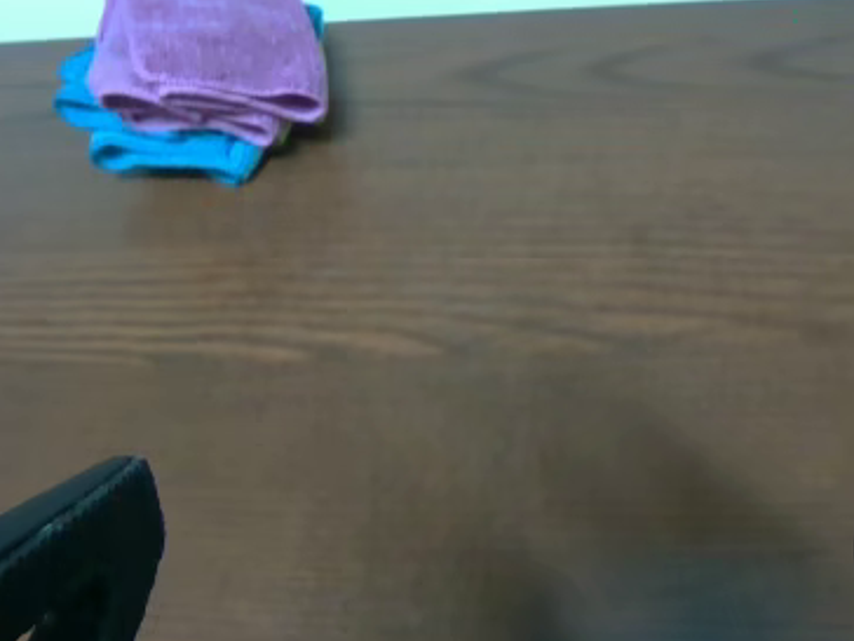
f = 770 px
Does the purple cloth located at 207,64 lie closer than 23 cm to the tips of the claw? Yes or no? no
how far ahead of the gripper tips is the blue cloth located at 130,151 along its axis 344 mm or so.
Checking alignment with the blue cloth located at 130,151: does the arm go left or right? It's left for the blue cloth located at 130,151.
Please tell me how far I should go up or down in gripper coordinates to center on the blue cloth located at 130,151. Go 79 mm down.
